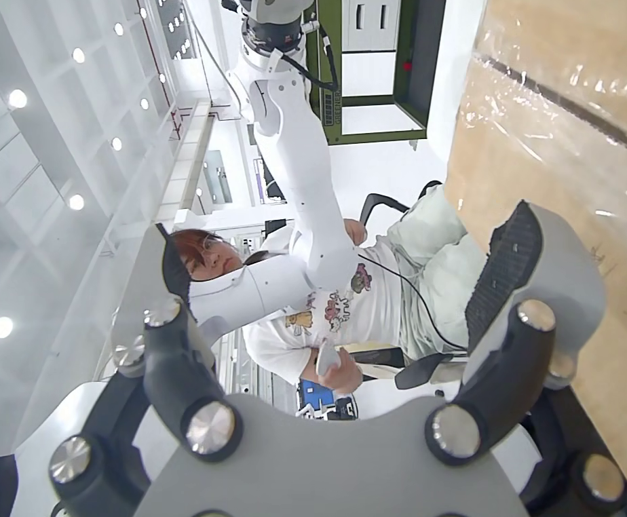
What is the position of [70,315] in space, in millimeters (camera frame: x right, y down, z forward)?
(-2985, 689, 4281)

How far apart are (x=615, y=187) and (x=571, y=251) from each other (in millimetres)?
67

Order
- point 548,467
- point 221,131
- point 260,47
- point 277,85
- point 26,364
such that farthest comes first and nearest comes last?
point 221,131 > point 26,364 > point 277,85 > point 260,47 > point 548,467

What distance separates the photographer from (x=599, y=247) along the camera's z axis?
0.398ft

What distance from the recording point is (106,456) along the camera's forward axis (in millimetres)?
71

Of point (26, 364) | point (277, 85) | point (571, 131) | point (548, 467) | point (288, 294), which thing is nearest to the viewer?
point (548, 467)

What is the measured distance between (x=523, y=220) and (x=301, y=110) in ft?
1.29

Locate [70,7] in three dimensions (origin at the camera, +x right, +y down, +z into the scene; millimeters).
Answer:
(-3571, -3587, 4266)

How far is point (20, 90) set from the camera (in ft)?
12.29

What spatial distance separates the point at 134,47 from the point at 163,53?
52.4 cm

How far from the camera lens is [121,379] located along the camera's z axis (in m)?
0.09

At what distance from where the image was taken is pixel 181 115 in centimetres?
652.8

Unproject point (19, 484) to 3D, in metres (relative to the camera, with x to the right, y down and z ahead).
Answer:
(-0.280, 0.216, 0.333)

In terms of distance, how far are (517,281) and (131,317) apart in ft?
0.32

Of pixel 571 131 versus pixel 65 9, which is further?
pixel 65 9

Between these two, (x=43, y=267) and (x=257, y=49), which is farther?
(x=43, y=267)

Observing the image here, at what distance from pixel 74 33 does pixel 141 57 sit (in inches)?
59.24

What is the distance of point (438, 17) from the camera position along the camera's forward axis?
0.71 m

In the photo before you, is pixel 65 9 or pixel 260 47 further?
pixel 65 9

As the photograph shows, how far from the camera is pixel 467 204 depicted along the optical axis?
0.731 ft

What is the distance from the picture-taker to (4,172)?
11.855 feet

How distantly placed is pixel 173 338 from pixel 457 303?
69.7 cm

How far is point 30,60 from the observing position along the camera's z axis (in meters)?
3.81
